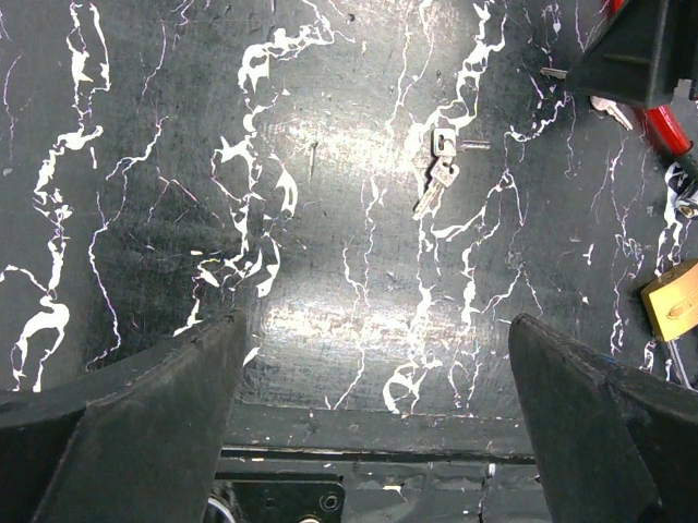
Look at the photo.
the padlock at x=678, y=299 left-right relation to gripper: right
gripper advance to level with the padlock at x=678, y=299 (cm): 13.0
